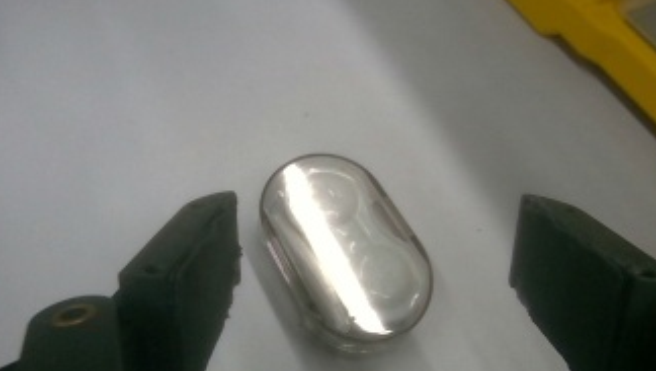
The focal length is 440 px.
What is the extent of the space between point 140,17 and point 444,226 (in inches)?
6.04

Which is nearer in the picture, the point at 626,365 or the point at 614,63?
the point at 626,365

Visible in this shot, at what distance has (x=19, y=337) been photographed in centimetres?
12.3

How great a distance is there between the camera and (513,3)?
0.735 ft

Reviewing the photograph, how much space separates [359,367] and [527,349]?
55mm

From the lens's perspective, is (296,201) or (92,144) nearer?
(296,201)

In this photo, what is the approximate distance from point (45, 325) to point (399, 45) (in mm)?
180

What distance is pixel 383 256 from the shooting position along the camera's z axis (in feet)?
0.428

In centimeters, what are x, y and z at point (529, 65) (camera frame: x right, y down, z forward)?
(9.6, -5.7, 20.7)

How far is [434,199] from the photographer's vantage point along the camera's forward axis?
6.41 inches

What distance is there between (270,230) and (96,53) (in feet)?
0.359

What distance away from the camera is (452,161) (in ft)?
0.568

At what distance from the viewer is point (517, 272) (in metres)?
0.094

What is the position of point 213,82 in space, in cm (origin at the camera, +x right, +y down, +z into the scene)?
(-4.6, -4.1, 17.7)

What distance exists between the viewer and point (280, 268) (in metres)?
0.129

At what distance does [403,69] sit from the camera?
195 mm

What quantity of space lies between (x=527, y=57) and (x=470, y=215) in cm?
9.7

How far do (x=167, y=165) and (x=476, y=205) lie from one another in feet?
0.373

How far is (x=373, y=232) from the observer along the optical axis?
0.135 m

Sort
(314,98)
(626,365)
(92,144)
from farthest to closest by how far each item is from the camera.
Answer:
(314,98) → (92,144) → (626,365)

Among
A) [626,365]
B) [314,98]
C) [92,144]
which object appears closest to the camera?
[626,365]

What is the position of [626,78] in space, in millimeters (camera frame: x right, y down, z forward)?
(132, -47, 191)
